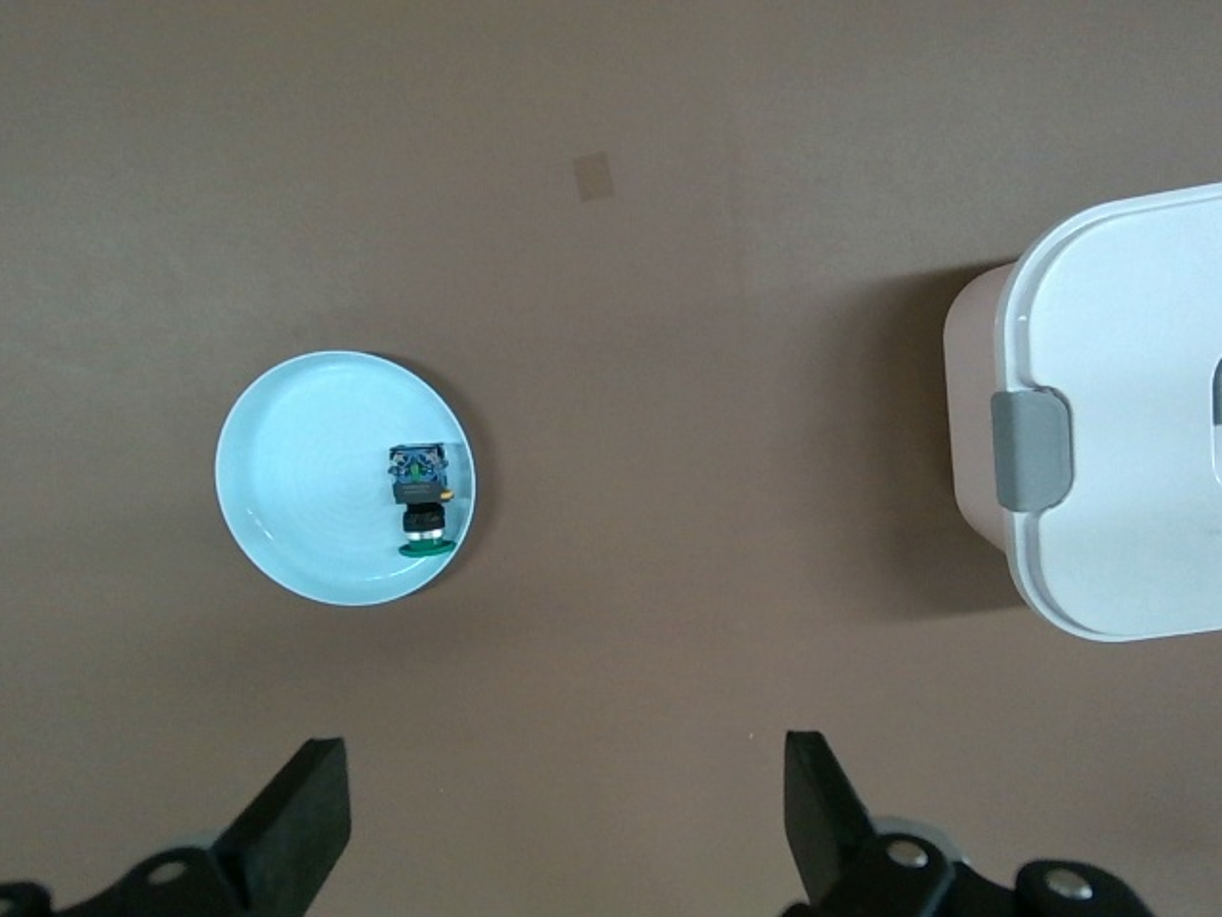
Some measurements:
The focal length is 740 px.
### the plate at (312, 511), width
~7.2 inches

